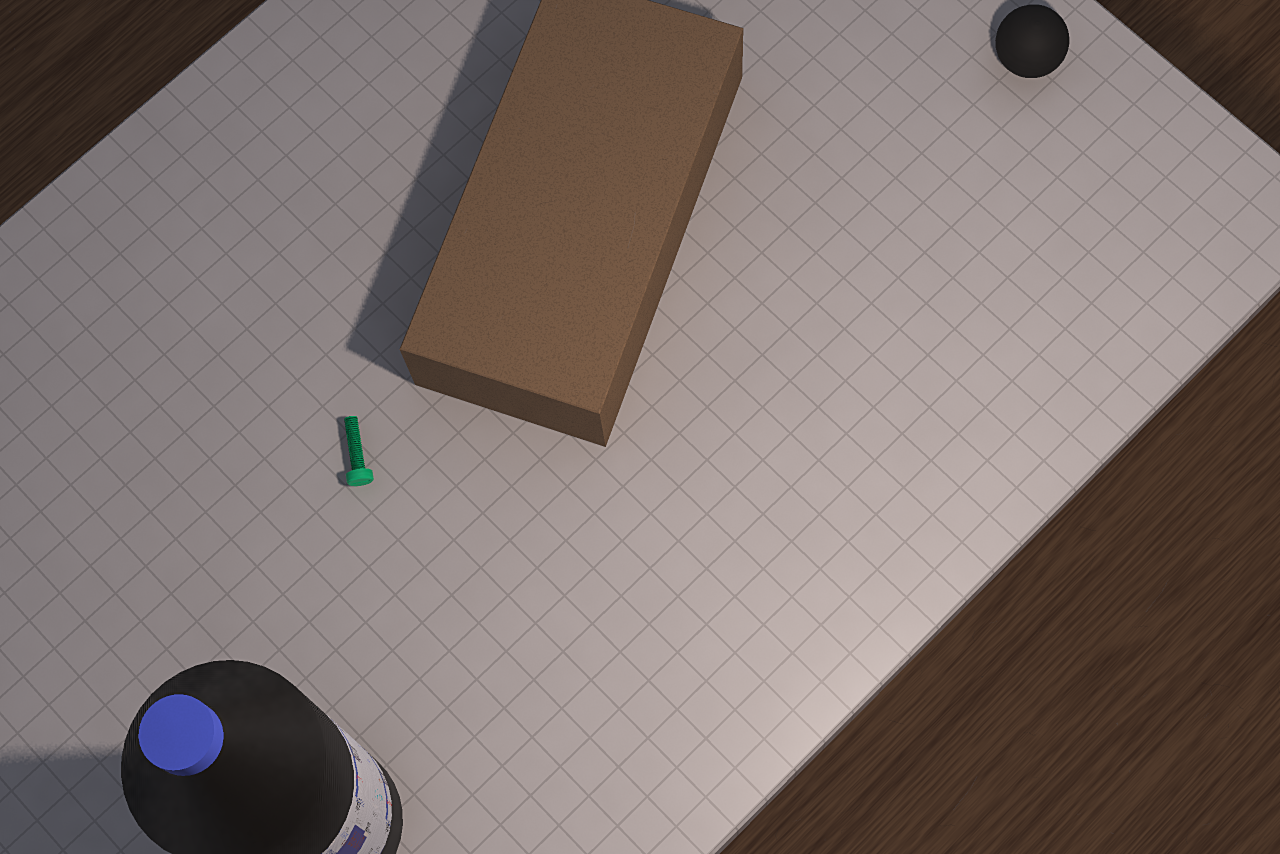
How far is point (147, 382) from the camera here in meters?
1.19

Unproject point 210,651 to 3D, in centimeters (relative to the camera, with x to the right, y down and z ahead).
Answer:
(-23.8, 12.4, 113.7)

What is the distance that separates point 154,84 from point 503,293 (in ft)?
3.56

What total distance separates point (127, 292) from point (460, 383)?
216 mm

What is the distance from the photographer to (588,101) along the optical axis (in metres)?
1.16

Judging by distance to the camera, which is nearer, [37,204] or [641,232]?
[641,232]

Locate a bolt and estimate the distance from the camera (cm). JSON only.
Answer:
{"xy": [356, 455], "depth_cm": 115.6}

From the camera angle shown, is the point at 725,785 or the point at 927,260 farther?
the point at 927,260

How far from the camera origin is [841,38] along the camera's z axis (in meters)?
1.24

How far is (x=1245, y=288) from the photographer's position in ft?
3.87

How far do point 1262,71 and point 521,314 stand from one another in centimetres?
118.7

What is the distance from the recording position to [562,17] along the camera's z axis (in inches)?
46.30

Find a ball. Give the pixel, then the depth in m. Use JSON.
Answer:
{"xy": [1032, 41], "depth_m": 1.186}

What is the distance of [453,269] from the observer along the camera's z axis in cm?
113.2

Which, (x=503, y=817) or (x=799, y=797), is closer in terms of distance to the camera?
(x=503, y=817)

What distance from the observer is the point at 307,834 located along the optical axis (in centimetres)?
90.0

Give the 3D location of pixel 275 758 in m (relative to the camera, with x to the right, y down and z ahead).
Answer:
(-0.152, 0.138, 0.856)

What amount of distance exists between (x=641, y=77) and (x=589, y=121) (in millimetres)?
40

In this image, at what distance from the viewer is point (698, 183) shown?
3.909 ft
